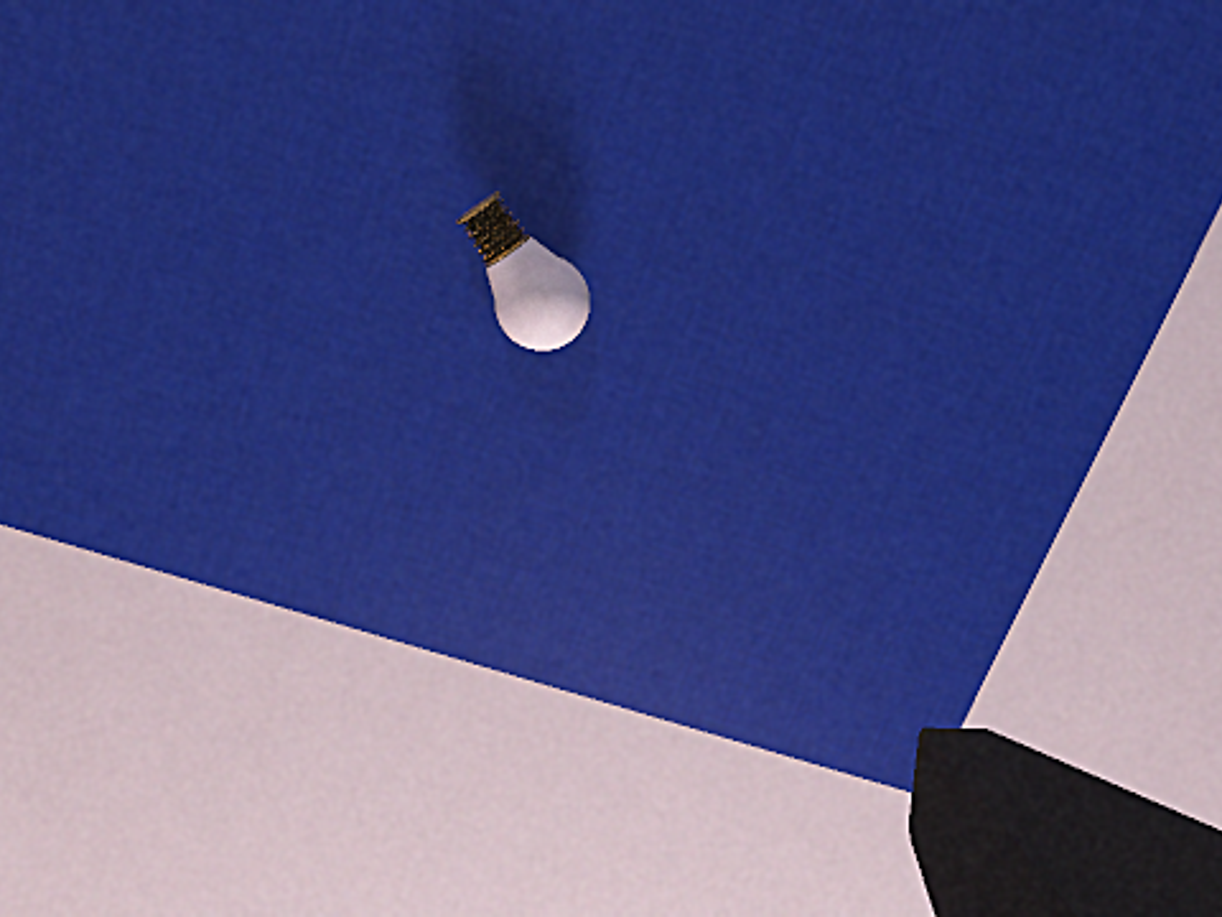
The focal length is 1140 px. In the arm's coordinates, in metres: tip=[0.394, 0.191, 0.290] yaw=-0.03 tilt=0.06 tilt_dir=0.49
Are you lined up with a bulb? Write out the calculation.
Bulb: pixel (528, 281)
Spot straight below the gripper: (484, 297)
Gap right in the image ~ 0.015 m
Gap up in the image ~ 0.008 m
Image right, in the arm's axes = (cos(yaw), sin(yaw)) = (cos(-0.03), sin(-0.03)) = (1.000, -0.030)
Image up, in the arm's axes = (-sin(yaw), cos(yaw)) = (0.030, 1.000)
Move = gap right * image right + gap up * image up = 0.015 * (1.000, -0.030) + 0.008 * (0.030, 1.000) = (0.015, 0.008) m
Target = tip + move = (0.394, 0.191) + (0.015, 0.008) = (0.409, 0.199) m
Length of the move = sqrt(0.015**2 + 0.008**2) = 0.017 m
Lined up (within 0.02 m)? 0.017 < 0.02, so yes
